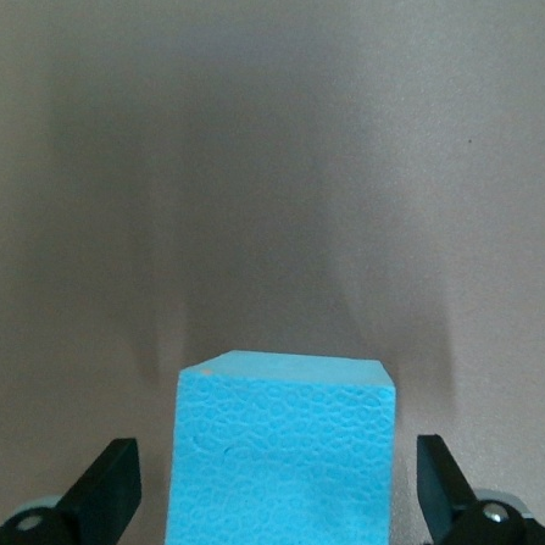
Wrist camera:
the blue block @ 281,460 z-depth (inches) = 4.8
left/right shift for the blue block @ 281,460 (inches; use signs: + is right) = 0.1
